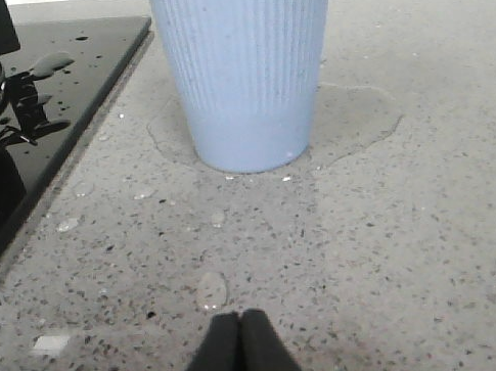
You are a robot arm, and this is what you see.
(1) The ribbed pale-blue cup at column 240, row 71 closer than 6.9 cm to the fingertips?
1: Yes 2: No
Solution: 2: No
